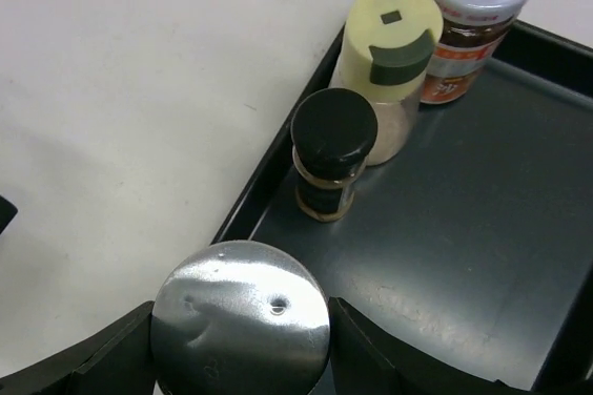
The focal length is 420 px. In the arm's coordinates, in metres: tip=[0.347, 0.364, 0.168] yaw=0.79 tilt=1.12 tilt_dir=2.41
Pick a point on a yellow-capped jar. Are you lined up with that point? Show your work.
Yellow-capped jar: at (388, 53)
Spot straight below the gripper: (244, 309)
Offset right in the image ≈ 0.066 m
Offset up in the image ≈ 0.123 m
Image right, in the arm's axes = (cos(yaw), sin(yaw)) = (cos(0.79), sin(0.79)) = (0.704, 0.710)
Image up, in the arm's axes = (-sin(yaw), cos(yaw)) = (-0.710, 0.704)
Move = offset right × image right + offset up × image up = 0.066 × (0.704, 0.710) + 0.123 × (-0.710, 0.704) = (-0.041, 0.133) m
Target = tip + move = (0.347, 0.364) + (-0.041, 0.133) = (0.306, 0.497) m
Distance to move = √((-0.041)² + 0.133²) = 0.139 m
Lined up (within 0.02 m)? 0.139 ≥ 0.02, so no
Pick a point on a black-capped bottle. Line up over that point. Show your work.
Black-capped bottle: at (333, 147)
Spot straight below the gripper: (244, 309)
Offset right in the image ≈ 0.038 m
Offset up in the image ≈ 0.077 m
Image right, in the arm's axes = (cos(yaw), sin(yaw)) = (cos(0.79), sin(0.79)) = (0.704, 0.710)
Image up, in the arm's axes = (-sin(yaw), cos(yaw)) = (-0.710, 0.704)
Move = offset right × image right + offset up × image up = 0.038 × (0.704, 0.710) + 0.077 × (-0.710, 0.704) = (-0.028, 0.081) m
Target = tip + move = (0.347, 0.364) + (-0.028, 0.081) = (0.319, 0.445) m
Distance to move = √((-0.028)² + 0.081²) = 0.086 m
Lined up already (within 0.02 m)? 0.086 ≥ 0.02, so no
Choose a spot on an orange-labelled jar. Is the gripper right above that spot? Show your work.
Orange-labelled jar: at (462, 37)
Spot straight below the gripper: (244, 309)
Offset right in the image ≈ 0.115 m
Offset up in the image ≈ 0.155 m
Image right, in the arm's axes = (cos(yaw), sin(yaw)) = (cos(0.79), sin(0.79)) = (0.704, 0.710)
Image up, in the arm's axes = (-sin(yaw), cos(yaw)) = (-0.710, 0.704)
Move = offset right × image right + offset up × image up = 0.115 × (0.704, 0.710) + 0.155 × (-0.710, 0.704) = (-0.029, 0.191) m
Target = tip + move = (0.347, 0.364) + (-0.029, 0.191) = (0.318, 0.555) m
Distance to move = √((-0.029)² + 0.191²) = 0.193 m
Lined up (within 0.02 m)? 0.193 ≥ 0.02, so no
